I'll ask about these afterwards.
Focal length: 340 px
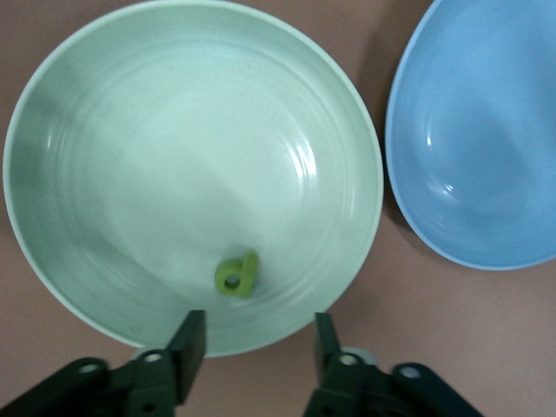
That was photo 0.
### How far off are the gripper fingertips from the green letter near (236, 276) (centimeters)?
6.2 centimeters

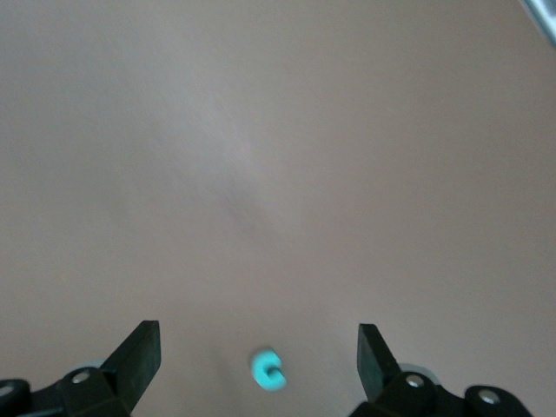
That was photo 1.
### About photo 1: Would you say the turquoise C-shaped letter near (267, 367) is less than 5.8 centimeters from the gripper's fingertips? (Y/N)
N

